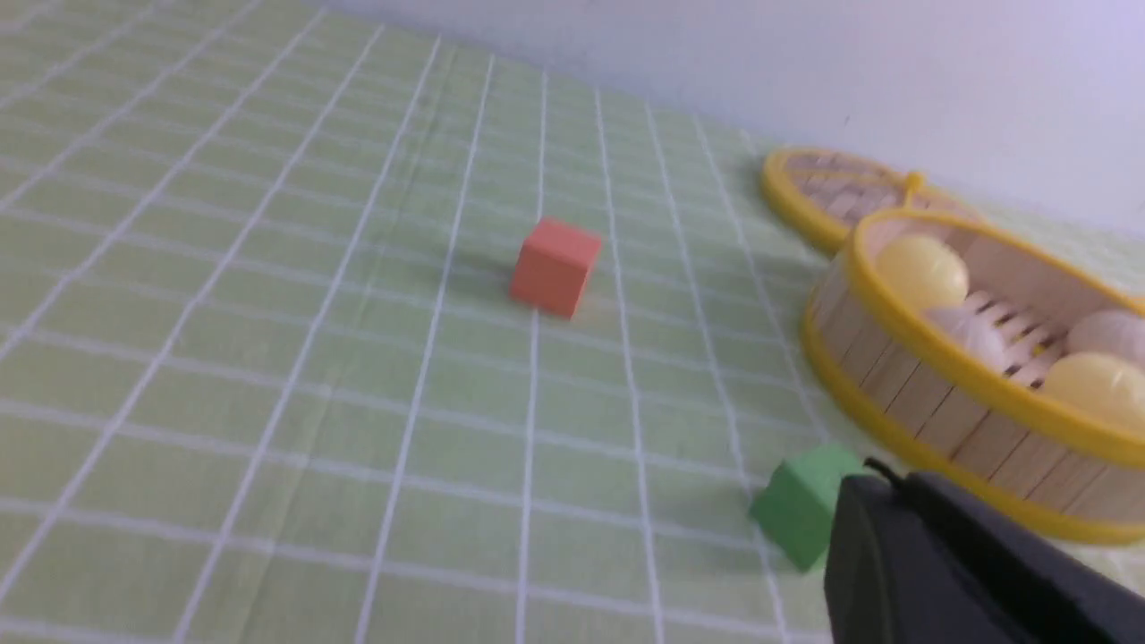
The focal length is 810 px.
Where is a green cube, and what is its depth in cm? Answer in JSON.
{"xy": [793, 506], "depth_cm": 30.9}
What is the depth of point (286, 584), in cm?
24.5
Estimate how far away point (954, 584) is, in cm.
8.4
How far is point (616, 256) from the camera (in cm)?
48.1
